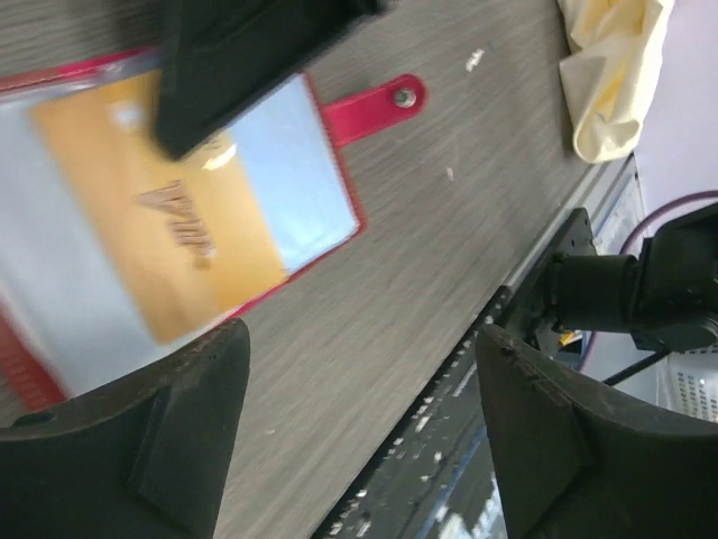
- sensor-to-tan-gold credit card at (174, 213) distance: 17.0 cm
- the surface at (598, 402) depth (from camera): 8.0 cm
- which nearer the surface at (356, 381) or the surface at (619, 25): the surface at (356, 381)
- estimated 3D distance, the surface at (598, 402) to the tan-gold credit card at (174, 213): 14.4 cm
